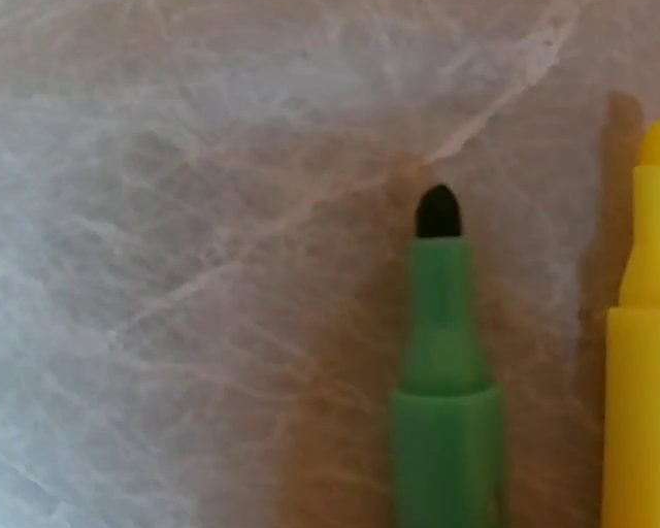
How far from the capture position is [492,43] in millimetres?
95

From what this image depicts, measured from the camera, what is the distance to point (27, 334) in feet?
0.328

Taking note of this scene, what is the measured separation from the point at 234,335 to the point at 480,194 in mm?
40

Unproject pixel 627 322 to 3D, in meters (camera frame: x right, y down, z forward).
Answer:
(0.039, 0.008, 0.085)

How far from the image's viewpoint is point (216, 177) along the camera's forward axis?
0.321 feet

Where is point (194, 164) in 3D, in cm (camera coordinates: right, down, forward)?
(-2.0, -1.4, 9.8)

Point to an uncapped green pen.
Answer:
(443,340)

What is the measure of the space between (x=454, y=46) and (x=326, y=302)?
4.1 centimetres

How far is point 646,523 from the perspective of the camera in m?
0.083

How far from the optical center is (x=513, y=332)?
0.095 m

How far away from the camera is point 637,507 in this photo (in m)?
0.084

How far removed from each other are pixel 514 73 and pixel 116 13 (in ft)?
0.203

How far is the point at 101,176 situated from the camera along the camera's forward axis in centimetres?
9.9

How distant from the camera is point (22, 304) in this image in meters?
0.100

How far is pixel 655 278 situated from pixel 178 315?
0.217ft
